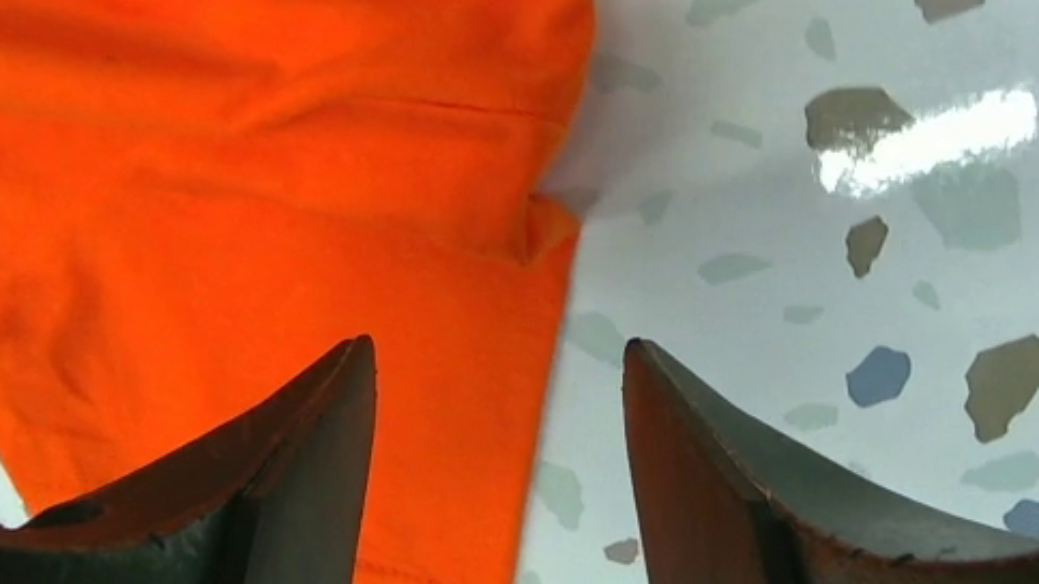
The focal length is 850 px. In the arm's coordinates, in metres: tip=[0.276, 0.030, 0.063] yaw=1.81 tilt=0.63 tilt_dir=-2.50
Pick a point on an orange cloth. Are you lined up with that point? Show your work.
Orange cloth: at (198, 24)
Where the gripper would land, going straight down: (559, 270)
Offset right in the image ~ -0.083 m
Offset up in the image ~ 0.055 m
Image right, in the arm's axes = (cos(yaw), sin(yaw)) = (cos(1.81), sin(1.81)) = (-0.237, 0.972)
Image up, in the arm's axes = (-sin(yaw), cos(yaw)) = (-0.972, -0.237)
Move = offset right * image right + offset up * image up = -0.083 * (-0.237, 0.972) + 0.055 * (-0.972, -0.237) = (-0.034, -0.094) m
New position = tip + move = (0.276, 0.030) + (-0.034, -0.094) = (0.242, -0.064) m
Distance to move = sqrt((-0.034)**2 + (-0.094)**2) = 0.100 m
Lined up (within 0.02 m)? 0.100 >= 0.02, so no
